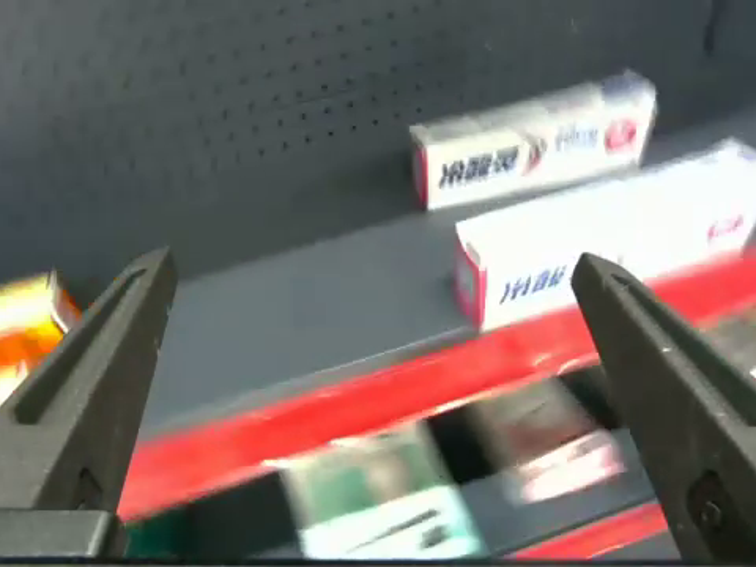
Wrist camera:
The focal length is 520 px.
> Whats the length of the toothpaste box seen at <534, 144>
197 mm
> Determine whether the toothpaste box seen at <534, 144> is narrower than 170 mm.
Yes
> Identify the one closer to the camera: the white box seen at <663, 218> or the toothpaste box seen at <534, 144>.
The white box
